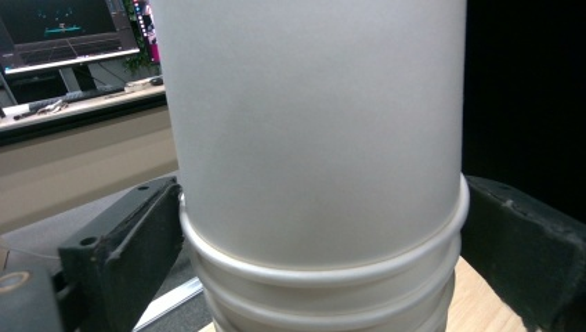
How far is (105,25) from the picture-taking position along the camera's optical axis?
1.544 meters

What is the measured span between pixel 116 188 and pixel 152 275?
141.4 centimetres

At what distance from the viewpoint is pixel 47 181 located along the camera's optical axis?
3.730 feet

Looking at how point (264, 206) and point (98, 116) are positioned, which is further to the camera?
point (98, 116)

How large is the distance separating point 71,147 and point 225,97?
1388 millimetres

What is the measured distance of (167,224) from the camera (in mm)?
85

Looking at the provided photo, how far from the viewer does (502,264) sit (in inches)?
2.99

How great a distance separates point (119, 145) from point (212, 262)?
1383mm

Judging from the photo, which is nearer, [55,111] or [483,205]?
[483,205]

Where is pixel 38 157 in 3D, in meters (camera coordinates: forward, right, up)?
(1.097, -0.941, 0.035)

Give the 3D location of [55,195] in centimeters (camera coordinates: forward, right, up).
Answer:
(116.6, -93.1, -11.5)

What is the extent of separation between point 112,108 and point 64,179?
0.362 m

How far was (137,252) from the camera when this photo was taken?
0.229 ft

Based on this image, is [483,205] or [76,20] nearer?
[483,205]

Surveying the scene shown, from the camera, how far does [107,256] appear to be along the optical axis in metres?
0.060

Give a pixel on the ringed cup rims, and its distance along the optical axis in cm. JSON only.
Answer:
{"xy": [325, 273], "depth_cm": 5.4}

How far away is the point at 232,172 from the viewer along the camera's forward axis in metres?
0.052

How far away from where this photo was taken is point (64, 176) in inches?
45.79
